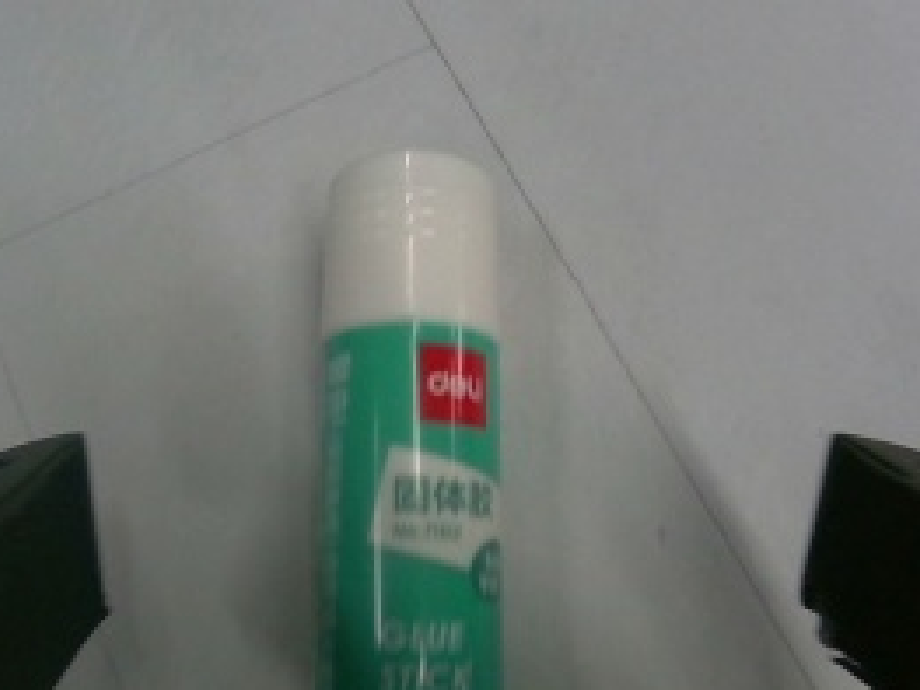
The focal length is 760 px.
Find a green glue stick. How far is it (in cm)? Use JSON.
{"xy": [411, 688], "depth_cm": 8.8}
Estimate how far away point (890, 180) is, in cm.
12.5
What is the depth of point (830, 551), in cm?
8.7
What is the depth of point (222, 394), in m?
0.122
